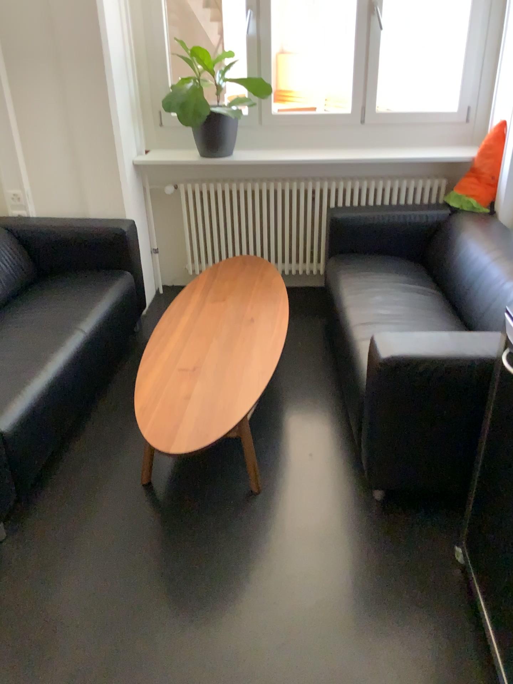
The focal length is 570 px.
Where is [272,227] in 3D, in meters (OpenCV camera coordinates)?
(0.11, -0.68, 3.57)

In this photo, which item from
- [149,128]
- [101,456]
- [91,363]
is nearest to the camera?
[101,456]

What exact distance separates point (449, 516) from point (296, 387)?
999 mm

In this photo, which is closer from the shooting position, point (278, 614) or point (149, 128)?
point (278, 614)

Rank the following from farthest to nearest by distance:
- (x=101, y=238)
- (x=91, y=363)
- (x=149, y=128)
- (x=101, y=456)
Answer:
(x=149, y=128) → (x=101, y=238) → (x=91, y=363) → (x=101, y=456)

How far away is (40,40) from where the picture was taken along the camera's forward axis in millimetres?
2879

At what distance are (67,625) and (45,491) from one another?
610mm

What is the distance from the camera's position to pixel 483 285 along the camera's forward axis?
7.63 ft

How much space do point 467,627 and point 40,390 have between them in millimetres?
1583

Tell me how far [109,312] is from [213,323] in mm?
560

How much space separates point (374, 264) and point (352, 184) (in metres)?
0.64

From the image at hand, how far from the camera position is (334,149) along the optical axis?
345 centimetres

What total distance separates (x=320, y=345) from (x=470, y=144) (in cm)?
156

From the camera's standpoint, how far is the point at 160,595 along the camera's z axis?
1.74 metres

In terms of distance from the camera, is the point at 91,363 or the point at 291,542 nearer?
the point at 291,542

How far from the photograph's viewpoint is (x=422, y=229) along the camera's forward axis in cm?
322

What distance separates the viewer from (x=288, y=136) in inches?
137

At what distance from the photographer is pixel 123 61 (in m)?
3.11

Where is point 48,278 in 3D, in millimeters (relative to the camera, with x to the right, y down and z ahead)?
(-1131, -309, 3090)

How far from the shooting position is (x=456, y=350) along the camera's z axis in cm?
177

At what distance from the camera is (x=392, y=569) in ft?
5.96

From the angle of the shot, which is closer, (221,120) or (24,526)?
(24,526)

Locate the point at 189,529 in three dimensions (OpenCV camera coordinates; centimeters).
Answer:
(-23, 68, 199)
